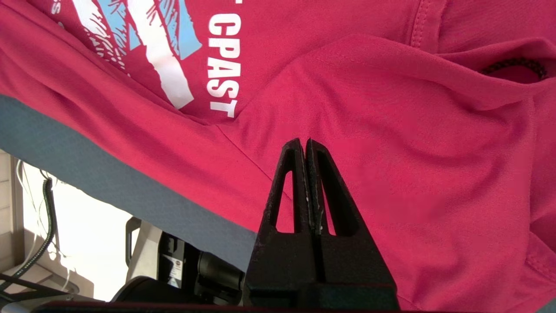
Camera distance of the spot at pixel (435,120) (inches)?
6.7 inches
Please determine how far apart the spot at pixel (154,104) and the shirt near (390,152) are. (Unit: inches)
7.4 inches
Could you check if the shirt near (390,152) is closer to the camera than 9.5 inches? Return a boolean.
true
Taking the spot at pixel (386,137) as the reference, how far behind it is the spot at pixel (154,104) in depth (inches)?
2.0 inches
the spot at pixel (418,224) or the spot at pixel (57,187) nearer to camera
the spot at pixel (418,224)
Give the depth of the spot at pixel (463,104) relative to the camera. (Unit: inches)
6.5 inches
